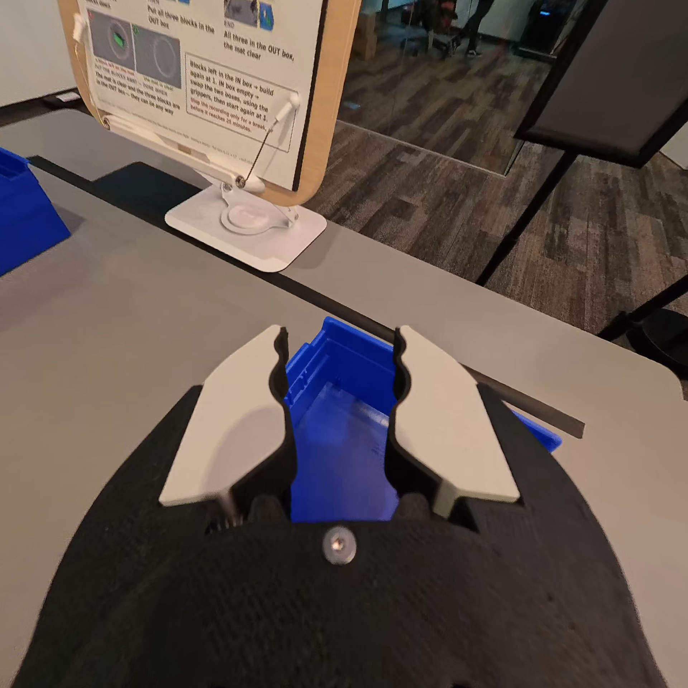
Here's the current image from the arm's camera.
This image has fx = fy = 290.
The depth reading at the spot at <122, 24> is 288 mm.
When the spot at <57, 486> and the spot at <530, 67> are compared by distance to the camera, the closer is the spot at <57, 486>.
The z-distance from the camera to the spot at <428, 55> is 4051 mm.
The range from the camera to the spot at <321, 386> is 321 mm.
